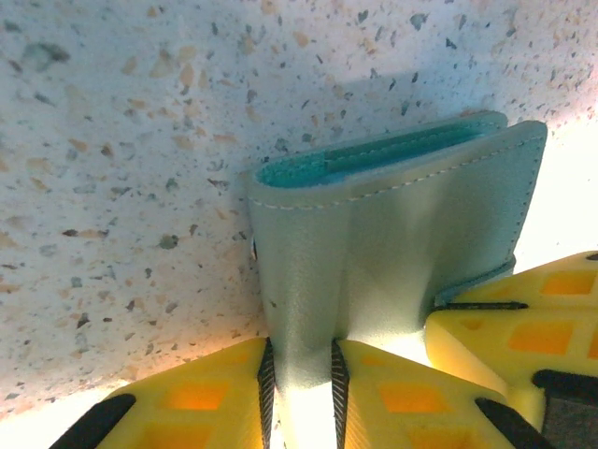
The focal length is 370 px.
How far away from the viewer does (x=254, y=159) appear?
2.93 inches

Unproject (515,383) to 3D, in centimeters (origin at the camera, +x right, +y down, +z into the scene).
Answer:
(3.7, 2.7, 6.1)

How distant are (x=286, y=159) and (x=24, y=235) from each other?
4.8 centimetres

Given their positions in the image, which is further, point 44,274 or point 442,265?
point 442,265

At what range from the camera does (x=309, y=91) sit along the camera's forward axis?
7.4 cm

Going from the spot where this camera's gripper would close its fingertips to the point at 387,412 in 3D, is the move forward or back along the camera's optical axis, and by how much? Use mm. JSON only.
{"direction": "back", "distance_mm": 35}

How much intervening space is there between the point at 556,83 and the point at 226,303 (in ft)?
0.381

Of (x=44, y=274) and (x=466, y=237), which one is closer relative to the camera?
(x=44, y=274)

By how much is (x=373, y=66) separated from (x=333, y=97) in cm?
1.1

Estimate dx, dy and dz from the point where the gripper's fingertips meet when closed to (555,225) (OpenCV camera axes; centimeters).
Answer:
(10.4, -3.3, 5.5)

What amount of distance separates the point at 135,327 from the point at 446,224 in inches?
2.87

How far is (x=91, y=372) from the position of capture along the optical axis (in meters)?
0.078

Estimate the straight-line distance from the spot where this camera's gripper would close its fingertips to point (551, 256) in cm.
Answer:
13.0

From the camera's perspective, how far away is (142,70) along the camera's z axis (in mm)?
59

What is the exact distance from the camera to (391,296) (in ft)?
0.283

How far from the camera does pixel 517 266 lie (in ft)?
0.483

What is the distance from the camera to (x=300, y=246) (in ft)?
0.223

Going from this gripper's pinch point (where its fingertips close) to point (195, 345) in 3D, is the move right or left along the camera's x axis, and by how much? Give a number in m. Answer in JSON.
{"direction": "left", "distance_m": 0.026}

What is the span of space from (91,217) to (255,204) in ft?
0.096

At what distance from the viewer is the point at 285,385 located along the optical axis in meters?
0.089

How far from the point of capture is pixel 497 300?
0.283ft

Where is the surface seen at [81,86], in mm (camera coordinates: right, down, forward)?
(-34, -21, 56)

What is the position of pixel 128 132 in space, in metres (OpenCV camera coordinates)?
(-0.029, -0.016, 0.062)

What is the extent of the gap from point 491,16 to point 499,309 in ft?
0.230

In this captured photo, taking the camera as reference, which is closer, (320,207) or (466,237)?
(320,207)
